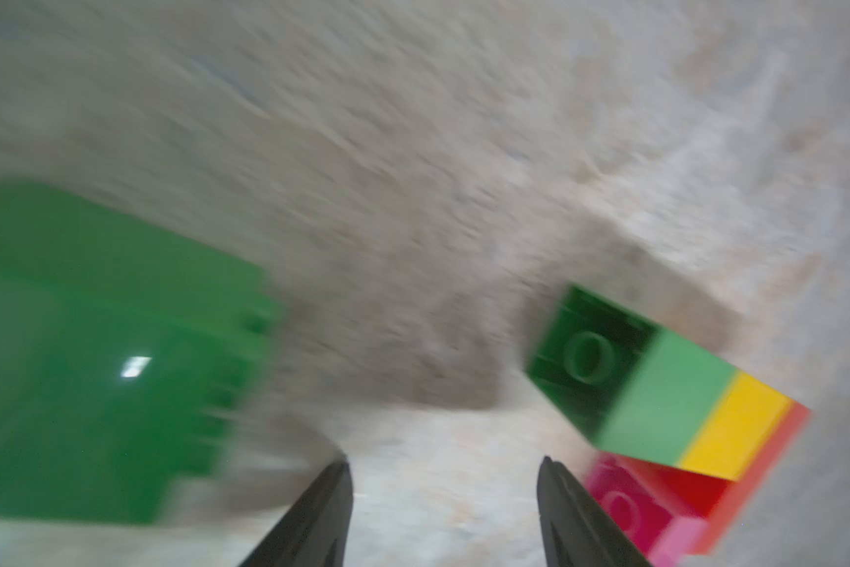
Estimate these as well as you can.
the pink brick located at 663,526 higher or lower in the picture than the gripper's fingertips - Lower.
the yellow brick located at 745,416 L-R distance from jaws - Right 9 cm.
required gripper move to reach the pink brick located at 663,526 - Right 8 cm, down 3 cm, forward 0 cm.
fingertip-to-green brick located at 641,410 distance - 6 cm.
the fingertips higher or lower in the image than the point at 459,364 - Lower.
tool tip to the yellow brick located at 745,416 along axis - 1 cm.
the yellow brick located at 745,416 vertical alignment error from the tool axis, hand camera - Up 1 cm.
